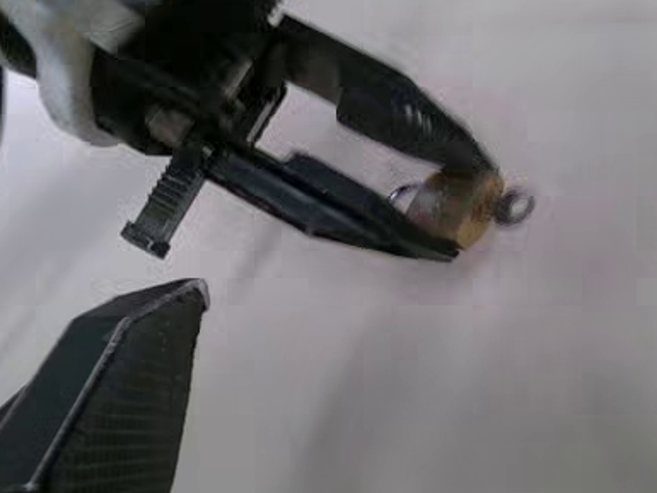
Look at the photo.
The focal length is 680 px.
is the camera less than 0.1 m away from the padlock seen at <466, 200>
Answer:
no
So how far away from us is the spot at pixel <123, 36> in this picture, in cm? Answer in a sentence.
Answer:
The camera is separated from the spot at pixel <123, 36> by 16.4 cm.
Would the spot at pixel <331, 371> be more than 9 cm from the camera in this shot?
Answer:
yes
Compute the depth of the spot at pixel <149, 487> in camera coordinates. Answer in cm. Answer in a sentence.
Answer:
From where the picture was taken, the spot at pixel <149, 487> is about 7.7 cm away.
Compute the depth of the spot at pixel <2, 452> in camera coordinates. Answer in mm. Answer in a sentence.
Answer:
The spot at pixel <2, 452> lies at roughly 62 mm from the camera.
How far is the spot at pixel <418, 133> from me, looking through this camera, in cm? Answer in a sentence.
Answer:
From the viewpoint of this photo, the spot at pixel <418, 133> is 20.0 cm away.
